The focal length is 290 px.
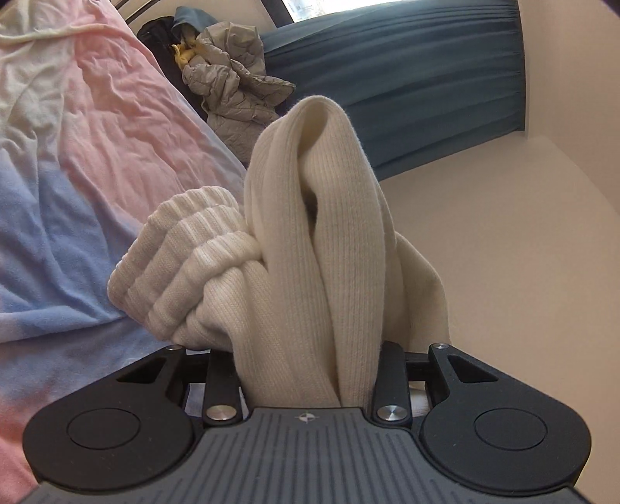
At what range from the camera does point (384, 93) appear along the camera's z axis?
1483 mm

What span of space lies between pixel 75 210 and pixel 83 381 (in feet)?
0.448

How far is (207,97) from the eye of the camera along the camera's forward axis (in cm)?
88.9

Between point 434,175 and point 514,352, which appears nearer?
point 514,352

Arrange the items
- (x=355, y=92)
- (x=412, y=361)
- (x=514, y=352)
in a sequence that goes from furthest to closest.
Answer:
(x=355, y=92) → (x=514, y=352) → (x=412, y=361)

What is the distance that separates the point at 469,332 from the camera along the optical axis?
1.174 m

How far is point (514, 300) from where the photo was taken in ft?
3.750

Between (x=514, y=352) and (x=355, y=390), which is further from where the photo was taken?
(x=514, y=352)

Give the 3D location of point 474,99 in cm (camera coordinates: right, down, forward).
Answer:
(113.9, -108.2, 151.3)

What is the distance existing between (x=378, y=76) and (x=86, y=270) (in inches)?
66.81

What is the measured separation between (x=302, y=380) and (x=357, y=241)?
0.041 m

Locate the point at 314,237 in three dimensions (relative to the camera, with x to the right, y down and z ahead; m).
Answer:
(0.002, -0.006, 0.079)

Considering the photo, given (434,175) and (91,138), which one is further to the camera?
(434,175)

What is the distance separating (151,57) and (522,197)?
1931 mm

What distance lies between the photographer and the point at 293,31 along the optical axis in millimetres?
1097

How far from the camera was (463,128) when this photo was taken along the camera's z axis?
5.569ft

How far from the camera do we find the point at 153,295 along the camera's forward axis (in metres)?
0.093

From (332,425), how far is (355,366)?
0.068ft

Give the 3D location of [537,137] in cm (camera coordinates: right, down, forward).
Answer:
(179.7, -94.0, 157.1)

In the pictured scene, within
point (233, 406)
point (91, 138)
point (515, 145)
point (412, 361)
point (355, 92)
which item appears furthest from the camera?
point (515, 145)

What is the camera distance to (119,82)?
10.11 inches

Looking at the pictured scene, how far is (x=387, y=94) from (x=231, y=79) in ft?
3.329

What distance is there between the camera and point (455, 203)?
1.631m
